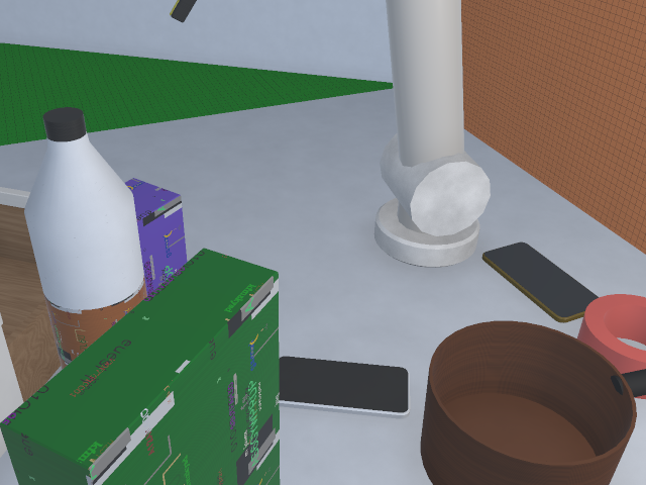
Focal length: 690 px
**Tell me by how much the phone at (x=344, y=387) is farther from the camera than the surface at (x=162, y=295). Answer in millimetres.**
327

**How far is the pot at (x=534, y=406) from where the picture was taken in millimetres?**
707

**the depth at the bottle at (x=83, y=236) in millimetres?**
536

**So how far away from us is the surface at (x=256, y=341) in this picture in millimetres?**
408

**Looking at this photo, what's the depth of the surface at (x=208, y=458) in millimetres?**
391

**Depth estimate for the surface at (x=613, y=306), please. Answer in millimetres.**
776

